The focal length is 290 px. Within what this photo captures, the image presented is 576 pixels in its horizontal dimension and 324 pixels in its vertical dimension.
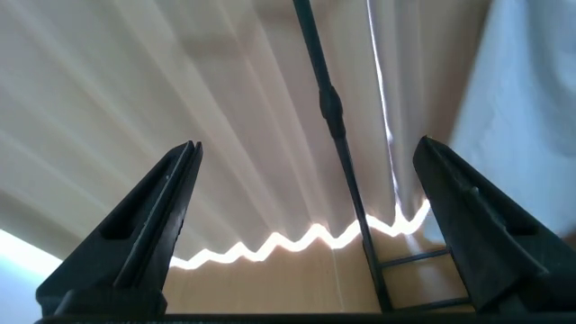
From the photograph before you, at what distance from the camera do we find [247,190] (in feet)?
3.411

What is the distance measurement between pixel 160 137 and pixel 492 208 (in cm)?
82.9

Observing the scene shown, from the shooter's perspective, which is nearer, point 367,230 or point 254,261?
point 367,230

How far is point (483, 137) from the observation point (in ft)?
1.931

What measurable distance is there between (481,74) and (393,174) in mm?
493

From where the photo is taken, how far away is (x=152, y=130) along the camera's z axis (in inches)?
31.58

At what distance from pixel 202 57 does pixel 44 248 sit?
3.713ft

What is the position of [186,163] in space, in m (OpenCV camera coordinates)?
(-0.042, 0.001, 0.129)

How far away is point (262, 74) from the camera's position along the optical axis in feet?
2.352

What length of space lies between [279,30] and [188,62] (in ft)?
0.711

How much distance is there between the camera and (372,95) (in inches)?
29.37

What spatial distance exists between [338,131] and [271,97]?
0.307 meters

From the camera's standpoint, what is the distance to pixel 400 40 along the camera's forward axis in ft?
2.091

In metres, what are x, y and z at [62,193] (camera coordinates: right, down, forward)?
(-0.741, 0.109, 0.982)

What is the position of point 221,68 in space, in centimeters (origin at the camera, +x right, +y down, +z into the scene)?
(-14.6, -21.9, 69.8)

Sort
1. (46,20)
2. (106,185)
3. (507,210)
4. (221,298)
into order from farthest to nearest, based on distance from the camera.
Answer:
1. (221,298)
2. (106,185)
3. (46,20)
4. (507,210)

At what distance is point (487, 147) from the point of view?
0.591 meters

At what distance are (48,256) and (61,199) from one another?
432 millimetres

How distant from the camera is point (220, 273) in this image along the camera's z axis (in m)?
1.309

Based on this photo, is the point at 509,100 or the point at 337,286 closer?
the point at 509,100

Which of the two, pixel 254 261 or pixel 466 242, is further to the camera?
pixel 254 261

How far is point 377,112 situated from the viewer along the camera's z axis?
78.0 centimetres

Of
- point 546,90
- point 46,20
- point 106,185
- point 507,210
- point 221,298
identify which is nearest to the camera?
point 507,210
